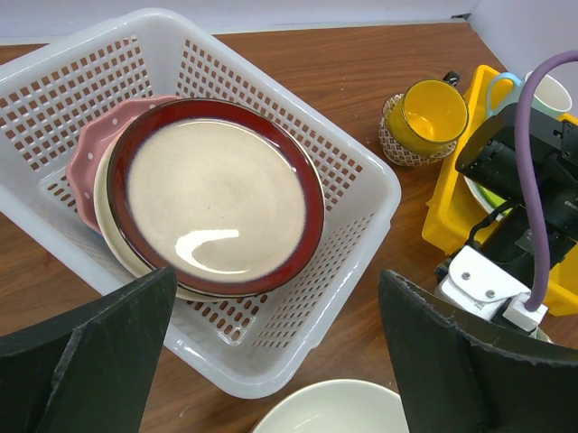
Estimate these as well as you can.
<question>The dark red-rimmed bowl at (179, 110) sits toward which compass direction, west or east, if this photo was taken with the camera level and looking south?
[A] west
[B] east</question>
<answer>B</answer>
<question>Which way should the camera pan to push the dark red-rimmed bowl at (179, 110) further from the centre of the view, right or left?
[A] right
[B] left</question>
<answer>A</answer>
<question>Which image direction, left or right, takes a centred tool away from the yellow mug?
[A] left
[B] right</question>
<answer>A</answer>
